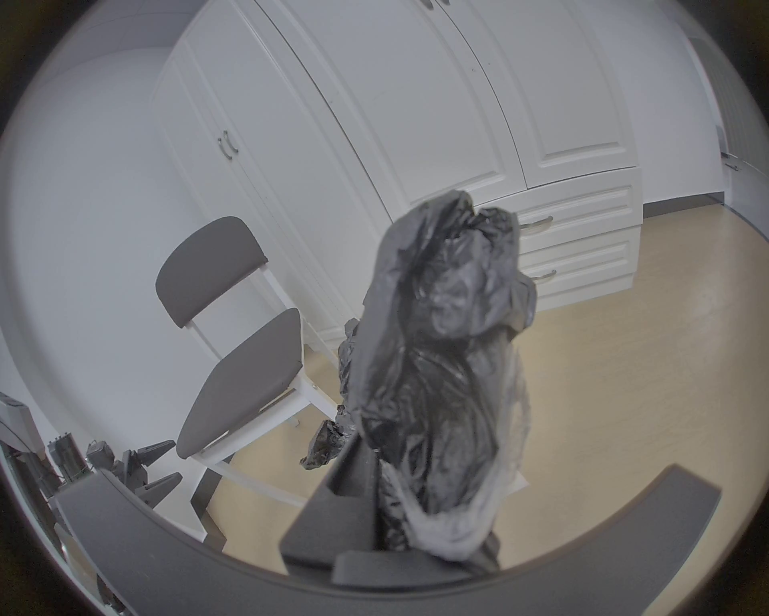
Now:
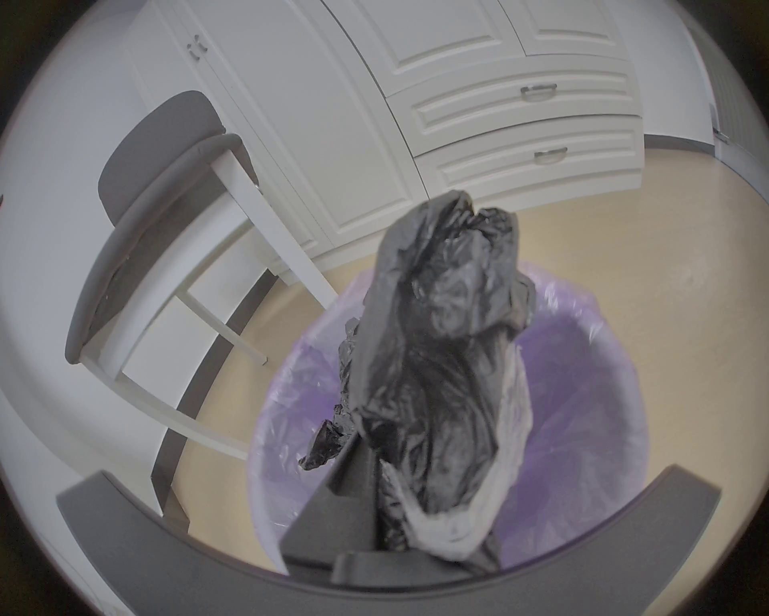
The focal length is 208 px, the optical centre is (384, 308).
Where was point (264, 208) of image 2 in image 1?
[318, 399]
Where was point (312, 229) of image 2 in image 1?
[338, 320]
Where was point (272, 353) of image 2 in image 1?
[302, 418]
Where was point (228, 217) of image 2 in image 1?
[298, 403]
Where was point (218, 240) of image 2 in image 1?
[293, 412]
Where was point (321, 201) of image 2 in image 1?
[345, 303]
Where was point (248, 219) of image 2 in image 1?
[309, 403]
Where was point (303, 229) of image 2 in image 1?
[331, 319]
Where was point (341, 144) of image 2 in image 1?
[362, 266]
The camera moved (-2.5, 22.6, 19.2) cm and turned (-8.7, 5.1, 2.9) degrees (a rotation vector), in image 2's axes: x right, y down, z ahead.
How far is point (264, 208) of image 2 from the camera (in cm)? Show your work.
Same point in image 1: (318, 399)
Lens distortion: too large to triangulate
Estimated depth ~ 18.5 cm
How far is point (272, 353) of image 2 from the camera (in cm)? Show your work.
Same point in image 1: (302, 418)
Lens distortion: too large to triangulate
Estimated depth ~ 66.4 cm
